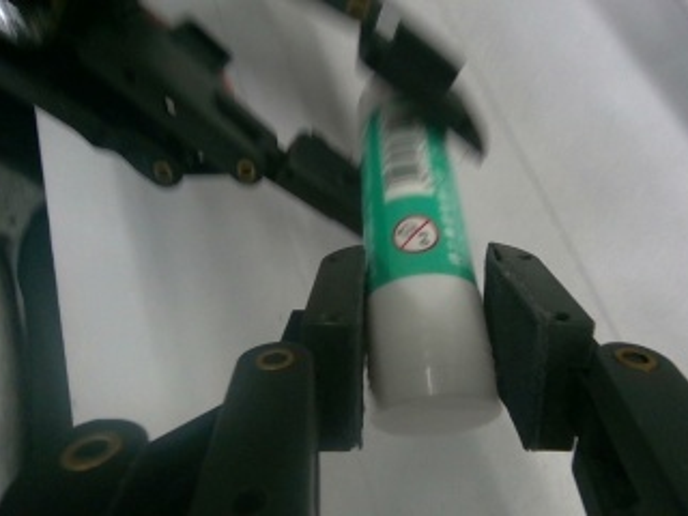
| distance camera to the glue stick located at (413, 216) | 8.8 cm |
| pixel (373, 226) or pixel (170, 332) nearer camera | Pixel (373, 226) |
| nearer of pixel (465, 205) and pixel (226, 211) | Pixel (465, 205) |
| farther item, pixel (476, 312) vs pixel (198, 297) | Pixel (198, 297) |
